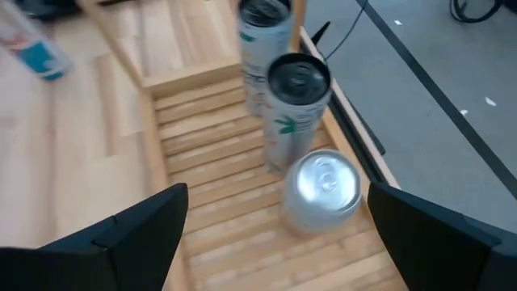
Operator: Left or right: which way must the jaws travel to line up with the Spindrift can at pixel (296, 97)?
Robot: right
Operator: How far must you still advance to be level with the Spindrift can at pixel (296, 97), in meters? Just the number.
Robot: 0.118
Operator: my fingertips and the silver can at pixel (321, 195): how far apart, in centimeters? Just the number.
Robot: 10.6
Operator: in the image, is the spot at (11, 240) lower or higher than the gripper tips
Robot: lower
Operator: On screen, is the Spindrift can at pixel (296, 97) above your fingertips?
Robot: yes
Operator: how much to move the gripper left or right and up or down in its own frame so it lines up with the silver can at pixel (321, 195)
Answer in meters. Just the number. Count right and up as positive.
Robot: [0.041, -0.051]
